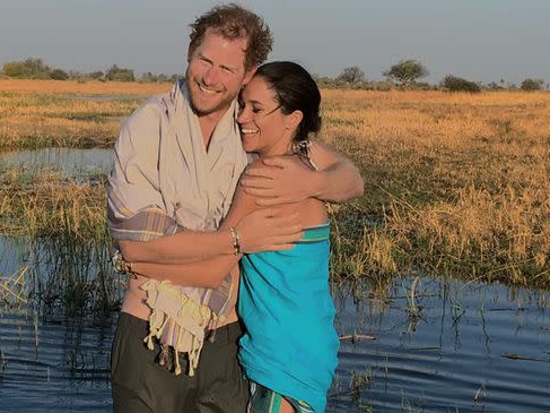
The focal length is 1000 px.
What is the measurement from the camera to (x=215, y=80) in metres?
2.70

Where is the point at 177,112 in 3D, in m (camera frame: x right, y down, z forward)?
(-0.27, -0.26, 2.75)

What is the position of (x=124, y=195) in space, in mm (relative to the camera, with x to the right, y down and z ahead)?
(-404, -30, 2680)

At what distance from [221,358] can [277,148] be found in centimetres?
62

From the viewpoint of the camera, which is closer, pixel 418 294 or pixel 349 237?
pixel 418 294

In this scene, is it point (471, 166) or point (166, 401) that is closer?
point (166, 401)

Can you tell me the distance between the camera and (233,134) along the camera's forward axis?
112 inches

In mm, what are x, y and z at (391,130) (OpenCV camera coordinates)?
(2724, -1772, 23434)

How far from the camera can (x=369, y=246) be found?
976 cm

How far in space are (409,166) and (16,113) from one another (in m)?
15.4

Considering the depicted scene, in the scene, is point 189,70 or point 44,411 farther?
point 44,411

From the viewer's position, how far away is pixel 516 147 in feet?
66.1

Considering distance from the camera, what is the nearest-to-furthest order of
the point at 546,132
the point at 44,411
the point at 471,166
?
1. the point at 44,411
2. the point at 471,166
3. the point at 546,132

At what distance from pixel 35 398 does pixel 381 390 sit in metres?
2.19

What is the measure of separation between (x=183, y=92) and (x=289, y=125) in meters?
0.31

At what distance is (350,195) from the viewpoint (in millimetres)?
3046

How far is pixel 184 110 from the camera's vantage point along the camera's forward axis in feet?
9.08

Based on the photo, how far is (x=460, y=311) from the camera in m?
8.34

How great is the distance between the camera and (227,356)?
9.35ft

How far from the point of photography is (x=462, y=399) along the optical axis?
6.44 m

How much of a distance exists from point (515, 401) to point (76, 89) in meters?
48.8

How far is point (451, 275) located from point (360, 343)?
231 cm

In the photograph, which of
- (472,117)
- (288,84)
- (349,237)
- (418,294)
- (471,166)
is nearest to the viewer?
(288,84)
